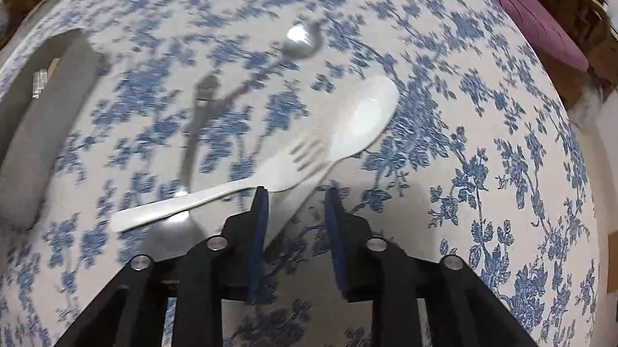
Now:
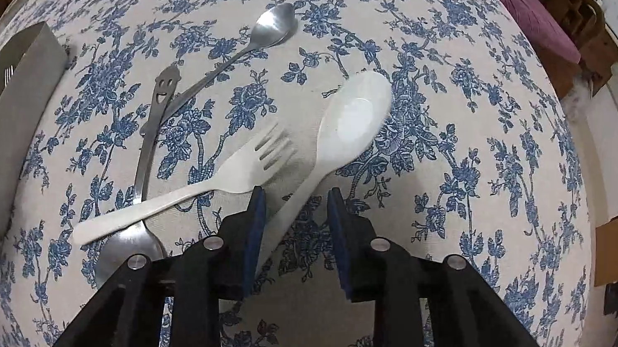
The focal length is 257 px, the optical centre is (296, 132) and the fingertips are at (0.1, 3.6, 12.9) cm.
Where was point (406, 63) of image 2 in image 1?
[420, 74]
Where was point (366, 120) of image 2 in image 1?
[374, 118]
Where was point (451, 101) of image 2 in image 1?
[461, 107]
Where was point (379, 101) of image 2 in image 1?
[386, 101]
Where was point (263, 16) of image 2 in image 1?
[291, 32]
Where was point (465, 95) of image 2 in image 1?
[473, 101]
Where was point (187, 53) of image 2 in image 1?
[223, 64]
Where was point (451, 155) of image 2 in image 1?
[461, 154]
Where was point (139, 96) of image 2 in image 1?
[180, 101]
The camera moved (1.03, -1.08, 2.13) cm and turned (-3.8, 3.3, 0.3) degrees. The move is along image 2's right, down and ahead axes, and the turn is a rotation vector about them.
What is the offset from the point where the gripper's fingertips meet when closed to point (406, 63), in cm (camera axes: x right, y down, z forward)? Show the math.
In image 1: (420, 74)
Lens distortion: too large to triangulate
Depth by eye ≈ 18.0 cm
Right of the camera ≈ 8.5 cm
Down from the camera ≈ -5.4 cm
From the fingertips = (right, down, depth) - fingertips = (8.5, -5.4, 18.0) - (0.1, 3.6, 12.9) = (8.4, -9.0, 5.1) cm
Between the fingers? no
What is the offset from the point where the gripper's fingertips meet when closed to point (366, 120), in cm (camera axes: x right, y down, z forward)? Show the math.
In image 1: (374, 118)
Lens distortion: too large to triangulate
Depth by eye ≈ 14.4 cm
Right of the camera ≈ 4.1 cm
Down from the camera ≈ -0.7 cm
From the fingertips = (right, down, depth) - fingertips = (4.1, -0.7, 14.4) - (0.1, 3.6, 12.9) = (4.0, -4.3, 1.5) cm
Between the fingers? no
